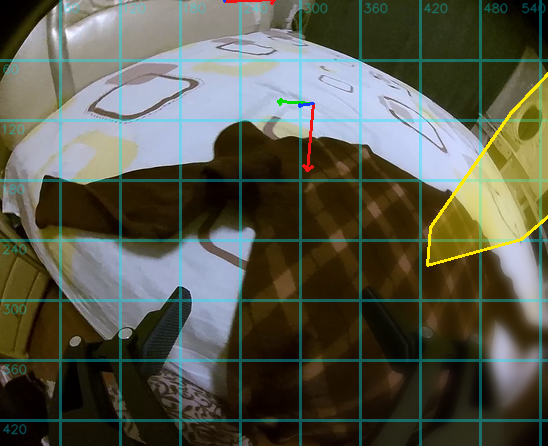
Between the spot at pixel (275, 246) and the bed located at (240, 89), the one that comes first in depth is the spot at pixel (275, 246).
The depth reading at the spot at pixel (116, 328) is 14.0 cm.
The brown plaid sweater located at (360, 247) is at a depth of 19.6 cm.
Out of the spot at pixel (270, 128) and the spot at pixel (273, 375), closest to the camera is the spot at pixel (273, 375).
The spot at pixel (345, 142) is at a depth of 29.7 cm.
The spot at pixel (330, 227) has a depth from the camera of 20.3 cm.
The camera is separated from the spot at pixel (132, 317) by 14.0 cm.
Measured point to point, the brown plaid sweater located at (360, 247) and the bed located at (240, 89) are 37.9 cm apart.
